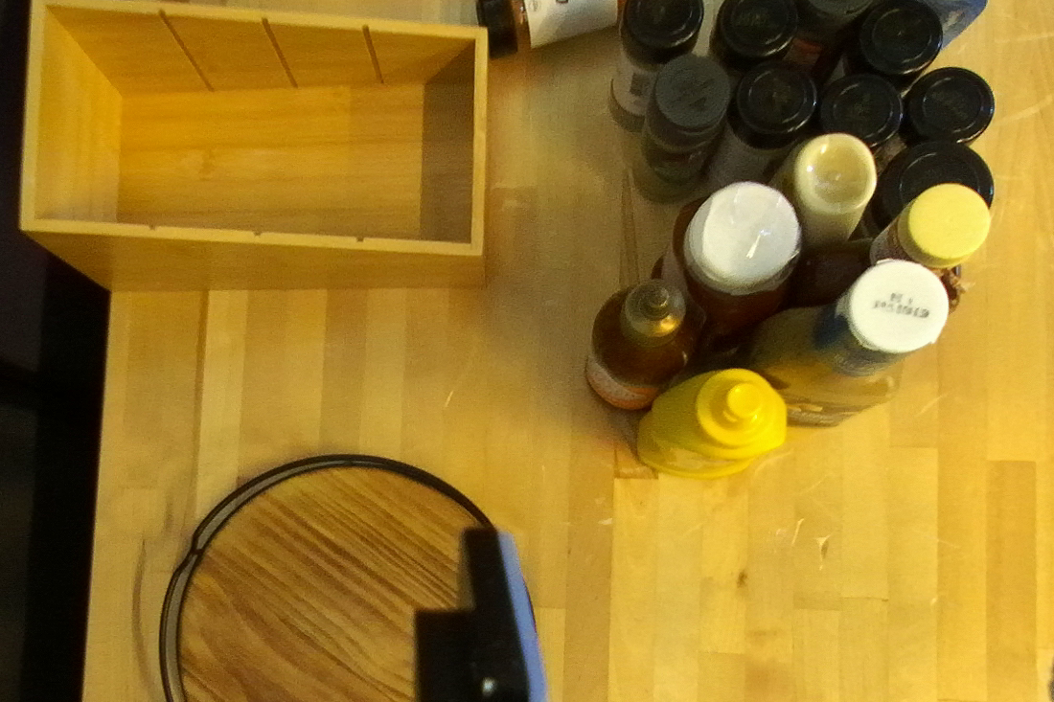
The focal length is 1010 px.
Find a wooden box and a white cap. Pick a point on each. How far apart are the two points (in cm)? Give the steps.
Wooden box: pixel (254, 148), depth ≈ 70.1 cm
White cap: pixel (745, 228), depth ≈ 51.0 cm
Offset in the image plane ≈ 29.3 cm
Depth offset = 70.1 - 51.0 = 19.1 cm
Total distance = √(offset in the image plane² + depth offset²) = √(29.3² + 19.1²) = 35.0 cm
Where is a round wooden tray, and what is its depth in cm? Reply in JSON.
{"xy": [324, 554], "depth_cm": 65.4}
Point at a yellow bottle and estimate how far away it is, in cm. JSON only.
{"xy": [714, 421], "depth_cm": 51.7}
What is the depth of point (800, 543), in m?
0.636
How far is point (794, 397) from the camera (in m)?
0.559
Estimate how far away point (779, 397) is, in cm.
52.4
